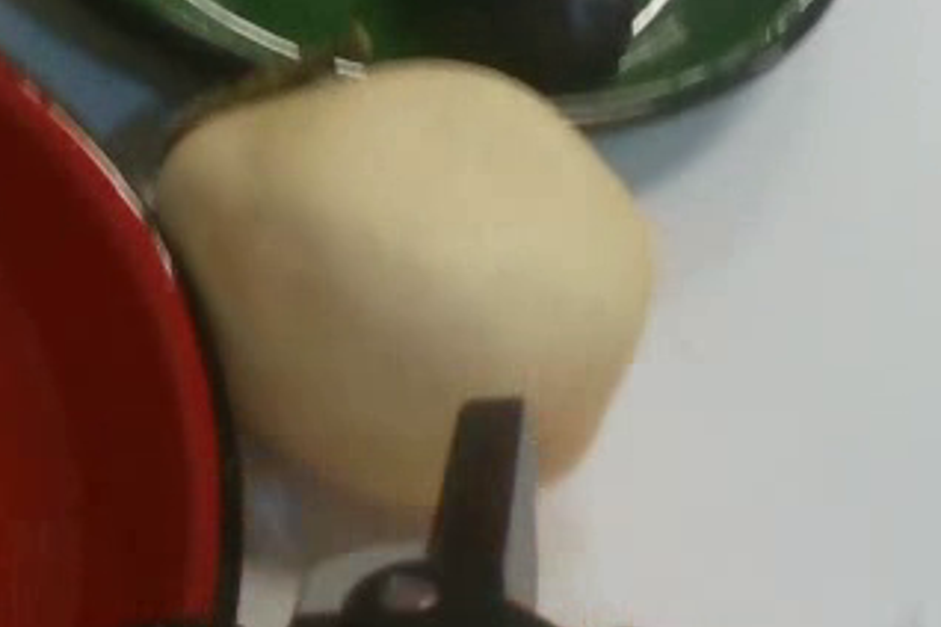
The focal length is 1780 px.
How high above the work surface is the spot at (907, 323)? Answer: 0.0 cm.
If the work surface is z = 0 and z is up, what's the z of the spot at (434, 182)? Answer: 6.3 cm.
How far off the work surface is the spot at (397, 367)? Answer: 4.8 cm.
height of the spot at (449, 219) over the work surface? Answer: 6.2 cm.
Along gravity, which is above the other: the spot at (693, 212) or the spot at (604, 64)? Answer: The spot at (604, 64).
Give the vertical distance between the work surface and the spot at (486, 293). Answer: 6.0 cm.
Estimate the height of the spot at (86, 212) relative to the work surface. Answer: 3.7 cm.
